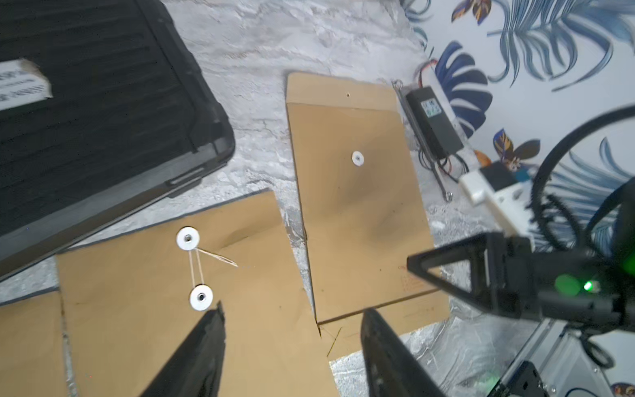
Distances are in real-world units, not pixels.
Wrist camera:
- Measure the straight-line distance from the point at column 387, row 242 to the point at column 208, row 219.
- About 27.6 centimetres apart.
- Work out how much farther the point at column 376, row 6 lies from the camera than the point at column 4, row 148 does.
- My estimate is 40.4 centimetres.
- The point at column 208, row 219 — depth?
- The depth is 32.2 centimetres.
